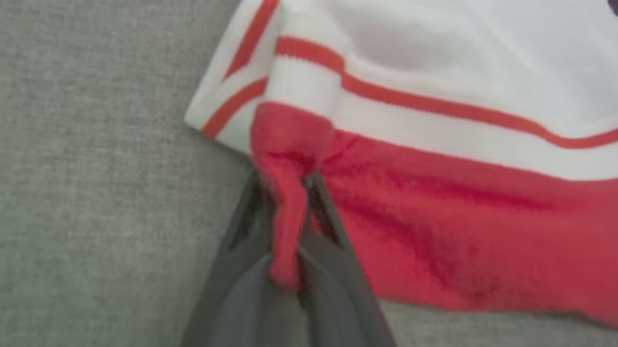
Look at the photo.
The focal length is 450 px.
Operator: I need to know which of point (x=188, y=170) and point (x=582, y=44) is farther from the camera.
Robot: point (x=582, y=44)
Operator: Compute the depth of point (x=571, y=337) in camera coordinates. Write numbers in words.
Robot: eleven centimetres
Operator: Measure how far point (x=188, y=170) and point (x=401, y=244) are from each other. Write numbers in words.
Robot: five centimetres
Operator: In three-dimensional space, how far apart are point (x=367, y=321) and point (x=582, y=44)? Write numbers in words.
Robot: thirteen centimetres
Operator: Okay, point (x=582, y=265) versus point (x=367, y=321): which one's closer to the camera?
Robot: point (x=367, y=321)
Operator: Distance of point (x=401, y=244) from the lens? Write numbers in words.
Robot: ten centimetres
